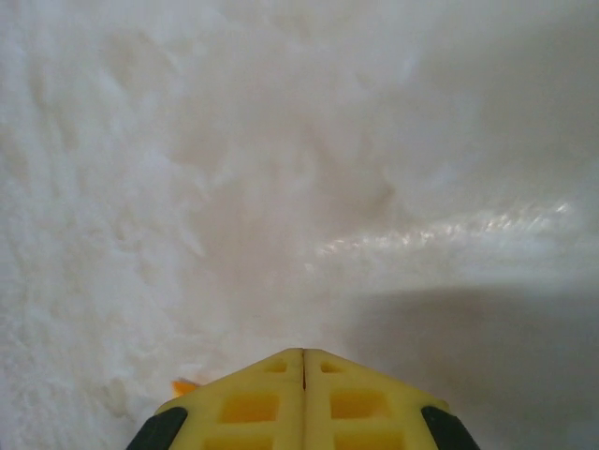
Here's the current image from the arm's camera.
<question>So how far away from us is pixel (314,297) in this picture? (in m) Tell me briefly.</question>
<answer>Seen from the camera, pixel (314,297) lies at a depth of 0.113 meters.</answer>
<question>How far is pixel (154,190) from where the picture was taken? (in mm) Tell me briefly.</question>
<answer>The camera sees pixel (154,190) at a depth of 166 millimeters.</answer>
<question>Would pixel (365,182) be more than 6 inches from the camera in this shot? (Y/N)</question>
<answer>N</answer>
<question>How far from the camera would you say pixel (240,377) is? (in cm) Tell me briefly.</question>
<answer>Measured from the camera, pixel (240,377) is 7.5 centimeters away.</answer>
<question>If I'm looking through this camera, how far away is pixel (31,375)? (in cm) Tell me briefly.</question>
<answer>Seen from the camera, pixel (31,375) lies at a depth of 37.3 centimeters.</answer>
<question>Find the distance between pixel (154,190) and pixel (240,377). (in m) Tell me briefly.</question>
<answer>The Euclidean distance from pixel (154,190) to pixel (240,377) measures 0.116 meters.</answer>
